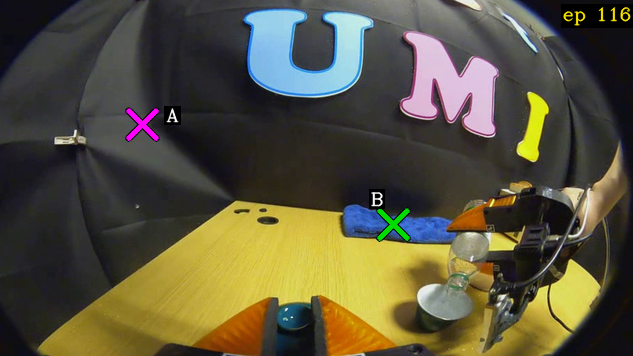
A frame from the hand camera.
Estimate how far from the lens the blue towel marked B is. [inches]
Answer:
Approximately 22.1 inches
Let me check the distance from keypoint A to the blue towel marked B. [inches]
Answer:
Approximately 30.9 inches
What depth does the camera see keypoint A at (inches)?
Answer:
Approximately 18.3 inches
